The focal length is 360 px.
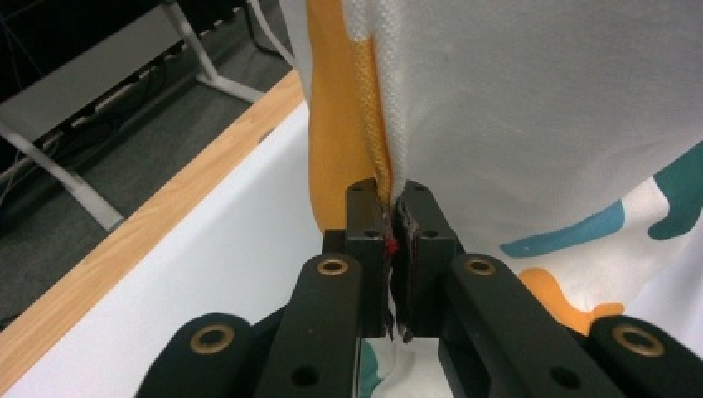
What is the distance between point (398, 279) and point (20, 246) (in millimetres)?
1812

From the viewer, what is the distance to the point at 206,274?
0.316 m

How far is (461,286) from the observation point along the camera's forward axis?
2.73 inches

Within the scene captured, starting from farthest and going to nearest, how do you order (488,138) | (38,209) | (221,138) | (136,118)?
(136,118) > (38,209) > (221,138) > (488,138)

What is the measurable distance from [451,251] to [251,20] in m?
2.189

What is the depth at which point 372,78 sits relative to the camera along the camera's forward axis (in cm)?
8.7

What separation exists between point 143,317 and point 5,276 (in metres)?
1.459

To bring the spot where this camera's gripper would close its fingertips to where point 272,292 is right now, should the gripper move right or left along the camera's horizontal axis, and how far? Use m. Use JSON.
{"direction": "left", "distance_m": 0.074}

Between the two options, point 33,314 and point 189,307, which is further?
point 33,314

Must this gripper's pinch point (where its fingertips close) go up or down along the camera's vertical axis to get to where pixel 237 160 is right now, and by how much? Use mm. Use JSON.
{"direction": "up", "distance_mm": 49}

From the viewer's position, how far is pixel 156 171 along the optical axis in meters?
1.445

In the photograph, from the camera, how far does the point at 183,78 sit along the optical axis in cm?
184.8

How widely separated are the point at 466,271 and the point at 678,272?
0.251 metres

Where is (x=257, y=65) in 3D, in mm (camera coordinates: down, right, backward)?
(-662, -464, -1773)

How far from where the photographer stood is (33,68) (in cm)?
132.8

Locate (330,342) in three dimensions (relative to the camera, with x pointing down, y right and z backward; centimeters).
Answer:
(2.2, -0.3, -5.5)

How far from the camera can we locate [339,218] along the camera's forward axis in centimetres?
15.0

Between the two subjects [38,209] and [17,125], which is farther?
[38,209]

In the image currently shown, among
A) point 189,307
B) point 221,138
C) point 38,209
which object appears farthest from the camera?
point 38,209

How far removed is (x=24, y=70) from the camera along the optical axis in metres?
1.308

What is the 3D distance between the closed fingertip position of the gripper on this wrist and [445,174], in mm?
59

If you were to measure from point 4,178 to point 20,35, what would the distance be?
60.3 cm

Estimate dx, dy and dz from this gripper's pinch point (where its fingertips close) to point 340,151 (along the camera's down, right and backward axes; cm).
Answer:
(-1.9, -1.4, -2.0)

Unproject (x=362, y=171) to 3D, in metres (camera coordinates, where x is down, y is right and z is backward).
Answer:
(-0.010, 0.004, -0.124)

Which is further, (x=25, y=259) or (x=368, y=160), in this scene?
(x=25, y=259)

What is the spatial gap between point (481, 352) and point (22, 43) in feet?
5.935

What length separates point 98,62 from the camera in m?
1.459
